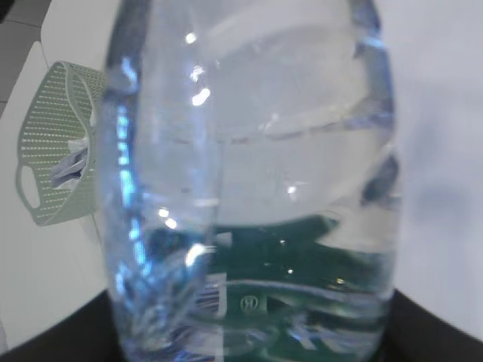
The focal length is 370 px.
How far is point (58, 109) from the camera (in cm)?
51.7
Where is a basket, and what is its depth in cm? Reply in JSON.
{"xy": [61, 116], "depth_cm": 52.7}
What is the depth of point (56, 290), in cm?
69.2
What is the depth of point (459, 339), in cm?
6.7
